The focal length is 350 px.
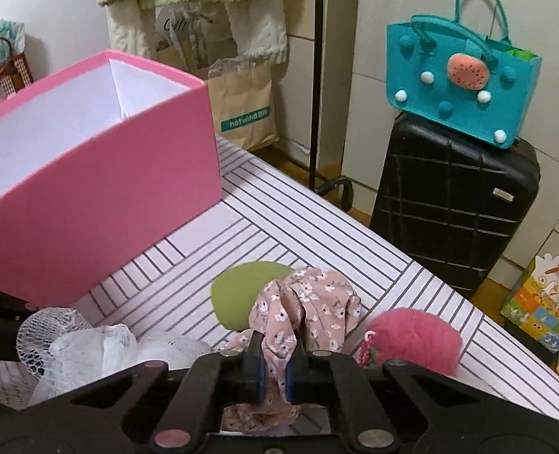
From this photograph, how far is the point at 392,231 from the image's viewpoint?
0.827 meters

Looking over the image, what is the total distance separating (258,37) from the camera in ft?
3.307

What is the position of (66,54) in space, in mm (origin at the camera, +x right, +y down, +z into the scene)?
(-848, -724, 1074)

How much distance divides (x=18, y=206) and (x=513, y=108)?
2.341ft

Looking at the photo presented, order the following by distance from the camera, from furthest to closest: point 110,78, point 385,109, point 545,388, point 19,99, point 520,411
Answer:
point 385,109 > point 110,78 > point 19,99 > point 545,388 > point 520,411

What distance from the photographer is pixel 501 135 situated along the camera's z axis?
0.549 m

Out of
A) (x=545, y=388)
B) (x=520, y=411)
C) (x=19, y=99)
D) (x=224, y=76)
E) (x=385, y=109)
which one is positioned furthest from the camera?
(x=224, y=76)

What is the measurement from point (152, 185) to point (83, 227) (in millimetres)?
56

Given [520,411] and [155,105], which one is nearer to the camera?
[520,411]

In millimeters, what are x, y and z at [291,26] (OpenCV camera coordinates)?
(42, -680, 1022)

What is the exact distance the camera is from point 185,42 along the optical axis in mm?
1265

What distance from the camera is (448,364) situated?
14.6cm

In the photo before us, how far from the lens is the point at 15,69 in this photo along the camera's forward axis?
32.15 inches

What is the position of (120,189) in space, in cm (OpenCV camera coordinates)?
(-10.3, -2.6, 20.6)

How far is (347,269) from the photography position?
241 mm

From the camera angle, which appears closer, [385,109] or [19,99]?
[19,99]

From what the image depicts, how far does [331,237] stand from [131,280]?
0.153 m

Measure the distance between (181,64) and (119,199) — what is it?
1.301 m

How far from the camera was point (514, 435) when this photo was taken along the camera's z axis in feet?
0.161

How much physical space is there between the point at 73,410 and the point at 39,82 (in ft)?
1.140

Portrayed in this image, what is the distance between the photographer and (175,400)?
0.073 meters

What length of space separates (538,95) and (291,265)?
29.75 inches

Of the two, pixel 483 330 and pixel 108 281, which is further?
pixel 108 281
